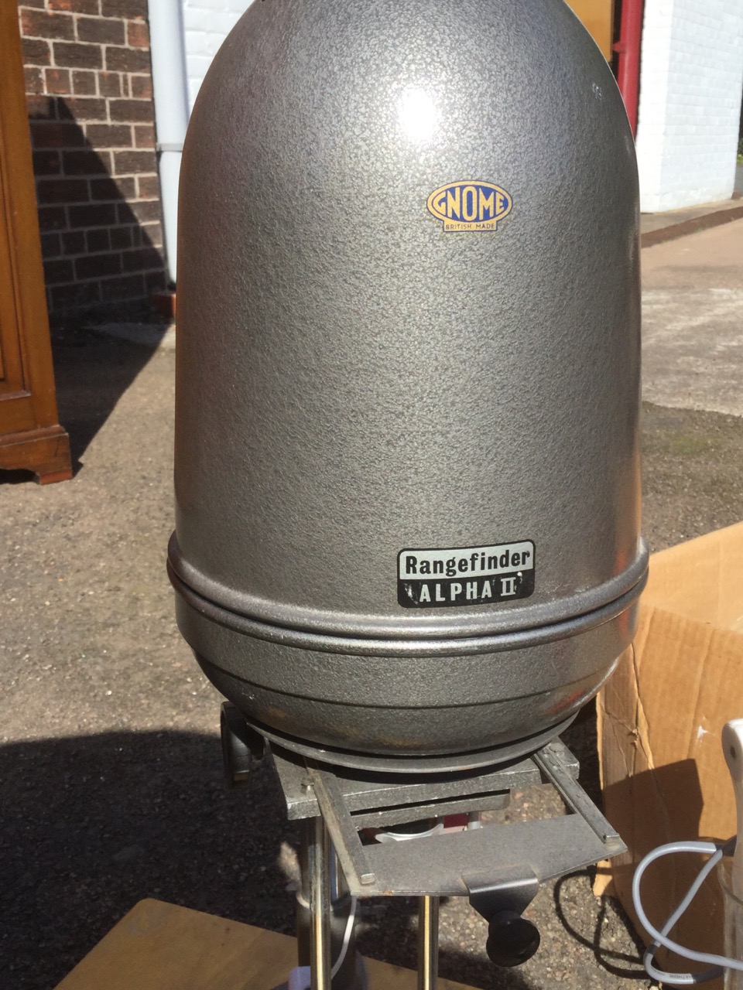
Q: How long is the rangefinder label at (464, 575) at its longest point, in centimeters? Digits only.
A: 5.3
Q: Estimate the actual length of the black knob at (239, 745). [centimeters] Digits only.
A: 3.7
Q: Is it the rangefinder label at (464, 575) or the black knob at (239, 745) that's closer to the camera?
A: rangefinder label
